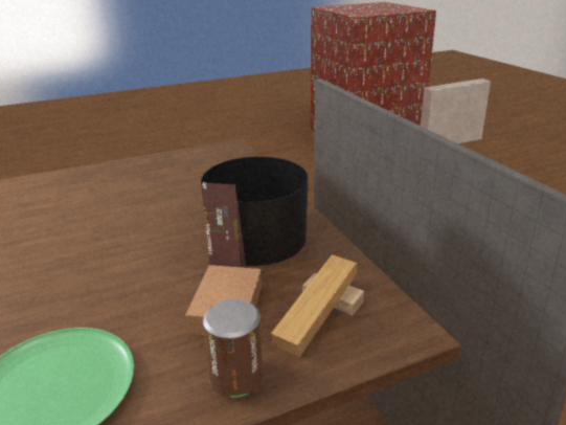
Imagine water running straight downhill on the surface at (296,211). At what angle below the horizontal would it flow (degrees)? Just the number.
88
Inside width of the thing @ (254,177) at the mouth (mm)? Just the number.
204
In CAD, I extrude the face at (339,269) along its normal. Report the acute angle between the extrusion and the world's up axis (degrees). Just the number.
10
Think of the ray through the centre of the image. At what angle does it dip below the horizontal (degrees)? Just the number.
29
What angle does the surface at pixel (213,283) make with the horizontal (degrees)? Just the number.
0
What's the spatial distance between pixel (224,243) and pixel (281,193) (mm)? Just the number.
247
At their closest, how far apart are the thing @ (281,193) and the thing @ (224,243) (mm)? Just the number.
9
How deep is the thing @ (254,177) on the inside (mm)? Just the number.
129
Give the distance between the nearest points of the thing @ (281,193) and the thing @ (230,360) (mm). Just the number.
227
